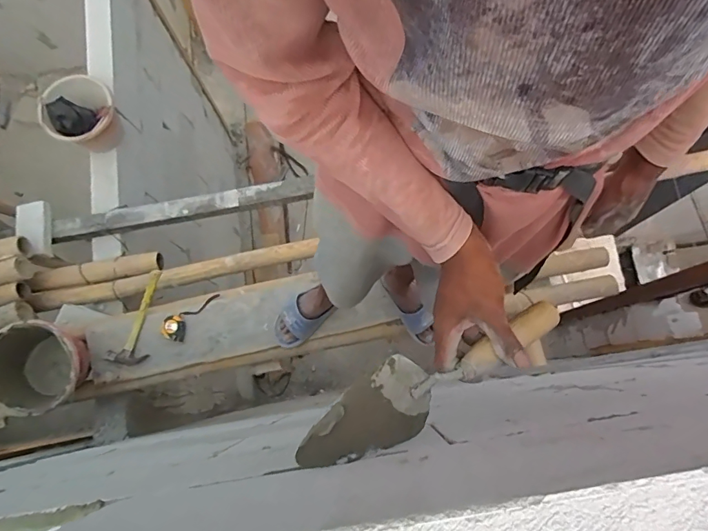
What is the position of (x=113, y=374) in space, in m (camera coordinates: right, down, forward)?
(-0.672, 0.308, 1.235)

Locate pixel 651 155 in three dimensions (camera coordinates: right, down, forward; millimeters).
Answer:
(334, -123, 487)

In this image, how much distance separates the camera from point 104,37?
1.631m

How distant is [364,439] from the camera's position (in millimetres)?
415

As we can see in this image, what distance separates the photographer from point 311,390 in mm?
2727

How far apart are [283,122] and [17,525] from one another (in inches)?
17.53

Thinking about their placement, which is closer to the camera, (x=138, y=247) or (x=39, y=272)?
(x=39, y=272)

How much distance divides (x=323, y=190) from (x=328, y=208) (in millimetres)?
43

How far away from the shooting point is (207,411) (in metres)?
2.004

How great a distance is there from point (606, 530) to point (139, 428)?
4.870 ft

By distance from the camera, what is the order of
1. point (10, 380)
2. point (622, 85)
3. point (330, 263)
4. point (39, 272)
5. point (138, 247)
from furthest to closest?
1. point (138, 247)
2. point (39, 272)
3. point (10, 380)
4. point (330, 263)
5. point (622, 85)

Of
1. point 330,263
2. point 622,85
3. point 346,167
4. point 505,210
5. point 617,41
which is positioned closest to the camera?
point 617,41

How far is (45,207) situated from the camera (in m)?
1.457

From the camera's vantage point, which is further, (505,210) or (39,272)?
(39,272)

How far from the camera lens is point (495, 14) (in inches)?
8.16

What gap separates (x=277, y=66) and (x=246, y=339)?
103.7cm

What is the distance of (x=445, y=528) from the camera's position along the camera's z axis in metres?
0.217

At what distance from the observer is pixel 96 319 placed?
1.297 metres

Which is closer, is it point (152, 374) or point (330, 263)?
point (330, 263)

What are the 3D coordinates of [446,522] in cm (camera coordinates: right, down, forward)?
(4.8, 13.4, 21.8)

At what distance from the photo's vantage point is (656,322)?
1.360m

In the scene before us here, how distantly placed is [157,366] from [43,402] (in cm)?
26.9

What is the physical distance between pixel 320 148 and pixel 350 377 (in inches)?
92.89
